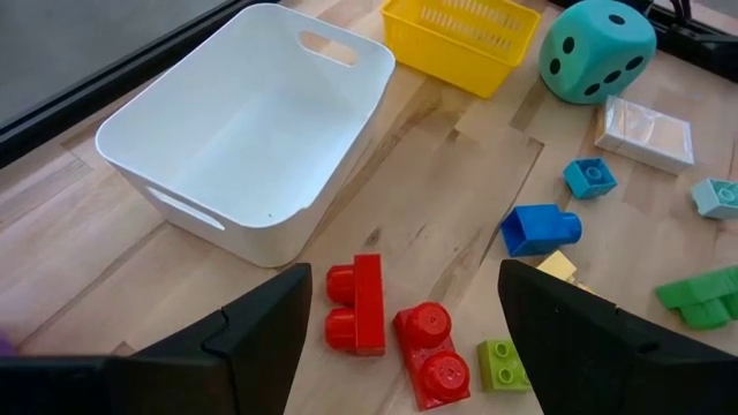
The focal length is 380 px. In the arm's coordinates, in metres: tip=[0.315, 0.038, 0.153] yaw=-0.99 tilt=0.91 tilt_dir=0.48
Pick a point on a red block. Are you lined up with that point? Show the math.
Red block: pixel (354, 322)
Going straight down, the gripper lands at: (357, 370)
Error right in the picture ≈ -0.005 m
Error up in the picture ≈ 0.025 m
Picture right, in the arm's axes = (cos(yaw), sin(yaw)) = (cos(-0.99), sin(-0.99)) = (0.549, -0.836)
Picture up, in the arm's axes = (-sin(yaw), cos(yaw)) = (0.836, 0.549)
Move = error right · picture right + error up · picture up = -0.005 · (0.549, -0.836) + 0.025 · (0.836, 0.549) = (0.018, 0.018) m
Target = tip + move = (0.315, 0.038) + (0.018, 0.018) = (0.333, 0.056) m
Distance to move = √(0.018² + 0.018²) = 0.025 m
Lined up (within 0.02 m)? 0.025 ≥ 0.02, so no
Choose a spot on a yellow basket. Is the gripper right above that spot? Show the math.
Yellow basket: pixel (444, 44)
Going straight down, the gripper lands at: (357, 370)
Error right in the picture ≈ 0.076 m
Error up in the picture ≈ 0.298 m
Picture right, in the arm's axes = (cos(yaw), sin(yaw)) = (cos(-0.99), sin(-0.99)) = (0.549, -0.836)
Picture up, in the arm's axes = (-sin(yaw), cos(yaw)) = (0.836, 0.549)
Move = error right · picture right + error up · picture up = 0.076 · (0.549, -0.836) + 0.298 · (0.836, 0.549) = (0.291, 0.100) m
Target = tip + move = (0.315, 0.038) + (0.291, 0.100) = (0.606, 0.138) m
Distance to move = √(0.291² + 0.100²) = 0.308 m
Lined up (within 0.02 m)? 0.308 ≥ 0.02, so no
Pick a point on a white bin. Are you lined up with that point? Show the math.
White bin: pixel (234, 142)
Going straight down, the gripper lands at: (357, 370)
Error right in the picture ≈ -0.116 m
Error up in the picture ≈ 0.188 m
Picture right, in the arm's axes = (cos(yaw), sin(yaw)) = (cos(-0.99), sin(-0.99)) = (0.549, -0.836)
Picture up, in the arm's axes = (-sin(yaw), cos(yaw)) = (0.836, 0.549)
Move = error right · picture right + error up · picture up = -0.116 · (0.549, -0.836) + 0.188 · (0.836, 0.549) = (0.093, 0.200) m
Target = tip + move = (0.315, 0.038) + (0.093, 0.200) = (0.408, 0.238) m
Distance to move = √(0.093² + 0.200²) = 0.221 m
Lined up (within 0.02 m)? 0.221 ≥ 0.02, so no
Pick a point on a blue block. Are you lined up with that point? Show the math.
Blue block: pixel (539, 228)
Going straight down, the gripper lands at: (357, 370)
Error right in the picture ≈ 0.138 m
Error up in the picture ≈ 0.101 m
Picture right, in the arm's axes = (cos(yaw), sin(yaw)) = (cos(-0.99), sin(-0.99)) = (0.549, -0.836)
Picture up, in the arm's axes = (-sin(yaw), cos(yaw)) = (0.836, 0.549)
Move = error right · picture right + error up · picture up = 0.138 · (0.549, -0.836) + 0.101 · (0.836, 0.549) = (0.160, -0.060) m
Target = tip + move = (0.315, 0.038) + (0.160, -0.060) = (0.475, -0.022) m
Distance to move = √(0.160² + (-0.060)²) = 0.171 m
Lined up (within 0.02 m)? 0.171 ≥ 0.02, so no
